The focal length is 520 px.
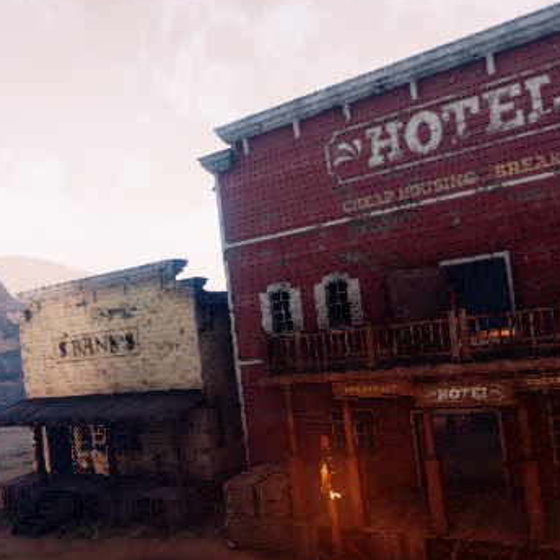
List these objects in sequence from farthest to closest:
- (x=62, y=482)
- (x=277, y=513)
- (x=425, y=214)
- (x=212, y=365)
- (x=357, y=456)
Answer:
(x=62, y=482), (x=212, y=365), (x=425, y=214), (x=277, y=513), (x=357, y=456)

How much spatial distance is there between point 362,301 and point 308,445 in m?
4.89

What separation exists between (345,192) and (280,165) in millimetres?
2487

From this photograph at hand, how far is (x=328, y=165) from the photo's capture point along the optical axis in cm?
1615

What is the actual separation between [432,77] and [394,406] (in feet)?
30.2

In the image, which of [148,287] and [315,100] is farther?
[148,287]

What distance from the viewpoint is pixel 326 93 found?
1590cm

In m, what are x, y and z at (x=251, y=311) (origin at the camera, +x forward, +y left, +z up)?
(17.37, 0.95, -1.10)

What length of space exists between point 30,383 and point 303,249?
14635 mm

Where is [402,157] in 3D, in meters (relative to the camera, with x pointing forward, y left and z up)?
(15.00, -3.48, 3.43)

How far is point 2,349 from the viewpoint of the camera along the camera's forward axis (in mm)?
54796

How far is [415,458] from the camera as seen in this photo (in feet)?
47.2

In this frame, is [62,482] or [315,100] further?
[62,482]

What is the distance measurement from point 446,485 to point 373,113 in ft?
35.9

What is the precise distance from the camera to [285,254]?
16790 mm

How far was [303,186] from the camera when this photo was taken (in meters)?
16.5

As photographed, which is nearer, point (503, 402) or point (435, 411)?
point (503, 402)

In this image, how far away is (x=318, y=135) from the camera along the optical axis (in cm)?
1635

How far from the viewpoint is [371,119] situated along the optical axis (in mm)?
15500

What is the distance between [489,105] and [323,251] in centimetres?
594

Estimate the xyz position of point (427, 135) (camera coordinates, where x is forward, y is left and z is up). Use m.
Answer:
(14.68, -4.06, 3.92)

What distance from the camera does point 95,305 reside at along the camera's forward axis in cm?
2095

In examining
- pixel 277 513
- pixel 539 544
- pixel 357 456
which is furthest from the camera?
pixel 277 513
